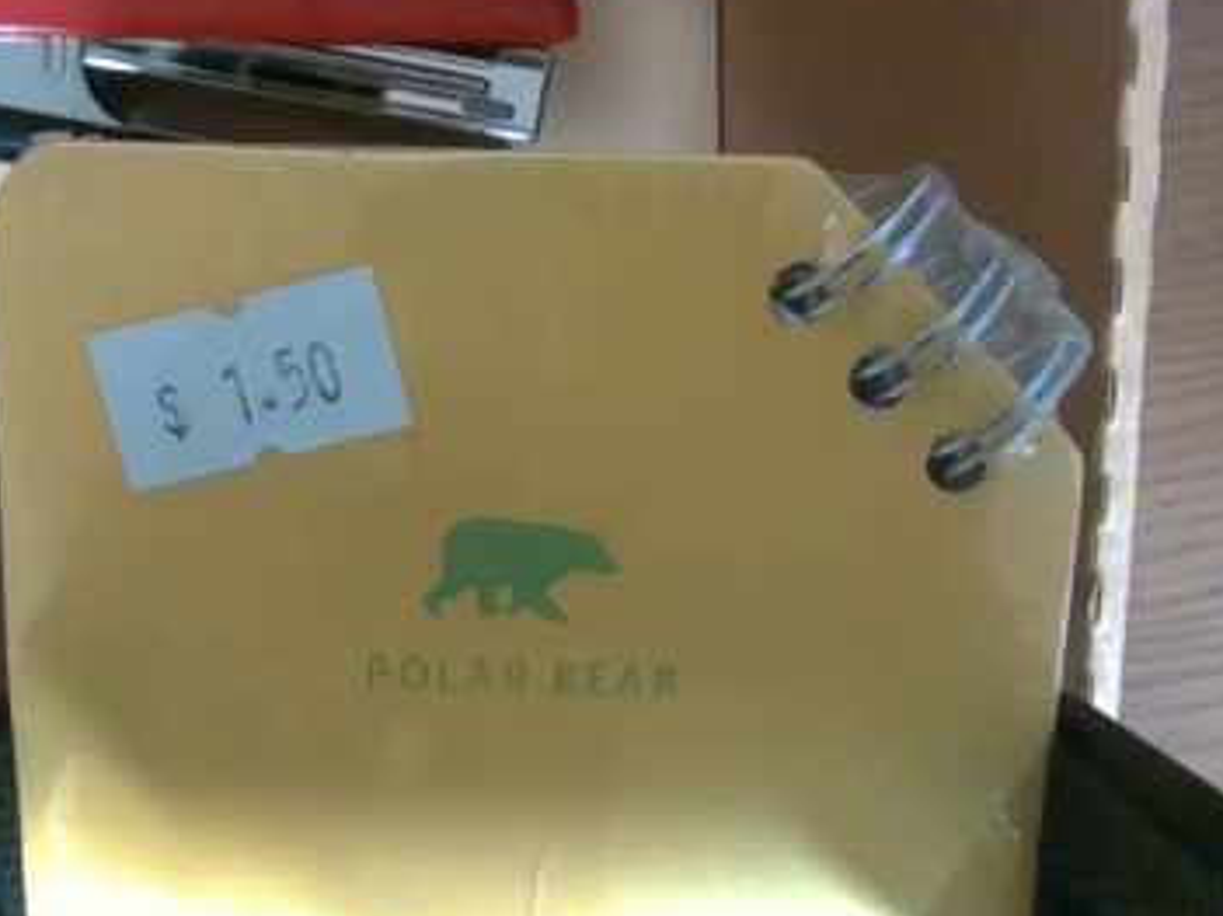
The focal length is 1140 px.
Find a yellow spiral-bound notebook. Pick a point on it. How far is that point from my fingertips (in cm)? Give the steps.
Where the fingertips would meet: at (509, 756), depth ≈ 9.5 cm
Yellow spiral-bound notebook: at (538, 461), depth ≈ 8.1 cm
Forward = object depth - fingertip depth = 8.1 - 9.5 = -1.4 cm
Right of the fingertips ≈ 0.2 cm
Down from the fingertips ≈ -2.6 cm
Distance = sqrt(forward^2 + right^2 + down^2) = sqrt((-1.4)^2 + 0.2^2 + (-2.6)^2) = 3.0 cm
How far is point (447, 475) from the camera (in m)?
0.080
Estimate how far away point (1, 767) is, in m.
0.083
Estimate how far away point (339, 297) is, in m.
0.079
